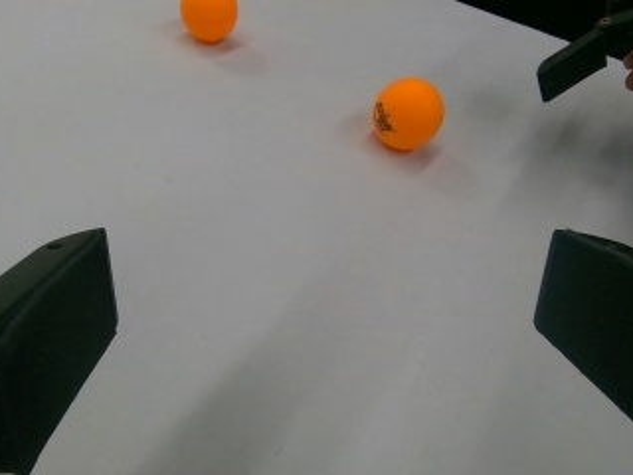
> Compute the depth of the surface at column 62, row 222 in camera coordinates. Roughly is fine.
Approx. 18 centimeters
> Compute the depth of the surface at column 40, row 234 in camera coordinates. Roughly is fine.
Approx. 17 centimeters
> Compute the depth of the surface at column 361, row 414 in camera coordinates. Roughly is fine.
Approx. 15 centimeters
> Compute the depth of the surface at column 218, row 232 in camera coordinates. Roughly is fine.
Approx. 19 centimeters
